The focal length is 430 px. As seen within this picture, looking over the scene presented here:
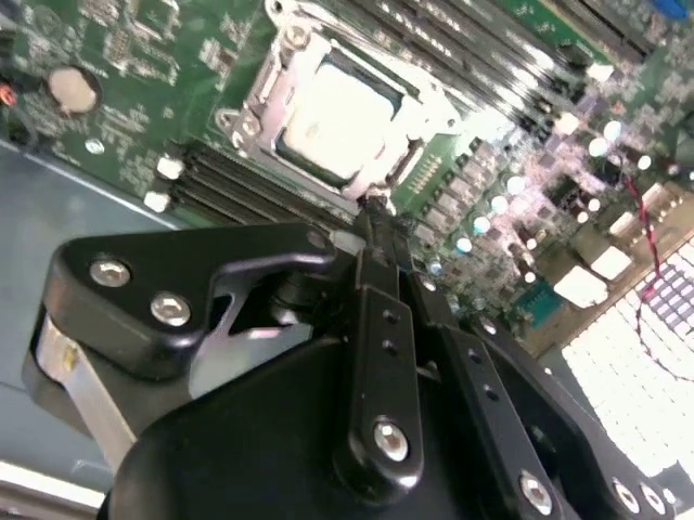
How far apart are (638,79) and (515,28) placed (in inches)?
2.55

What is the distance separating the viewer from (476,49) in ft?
0.62

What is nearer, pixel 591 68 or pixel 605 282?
pixel 591 68

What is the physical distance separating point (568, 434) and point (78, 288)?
96 mm

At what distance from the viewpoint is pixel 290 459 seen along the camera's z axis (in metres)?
0.06

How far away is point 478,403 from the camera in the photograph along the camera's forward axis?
3.05 inches

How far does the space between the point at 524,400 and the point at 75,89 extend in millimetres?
222

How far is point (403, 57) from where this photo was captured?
0.19m

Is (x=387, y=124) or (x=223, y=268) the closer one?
(x=223, y=268)

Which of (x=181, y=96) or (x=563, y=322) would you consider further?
(x=563, y=322)

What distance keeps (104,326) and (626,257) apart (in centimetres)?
23.0

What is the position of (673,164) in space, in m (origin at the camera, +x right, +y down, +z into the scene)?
(0.158, -0.045, 0.205)

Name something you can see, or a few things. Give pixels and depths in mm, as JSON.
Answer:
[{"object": "chip", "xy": [337, 114], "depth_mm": 198}]

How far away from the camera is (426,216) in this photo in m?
0.23

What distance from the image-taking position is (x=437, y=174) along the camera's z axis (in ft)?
0.72

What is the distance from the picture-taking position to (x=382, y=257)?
12.3 cm

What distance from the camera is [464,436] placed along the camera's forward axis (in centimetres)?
7.5

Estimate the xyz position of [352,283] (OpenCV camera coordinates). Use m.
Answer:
(0.002, 0.006, 0.106)
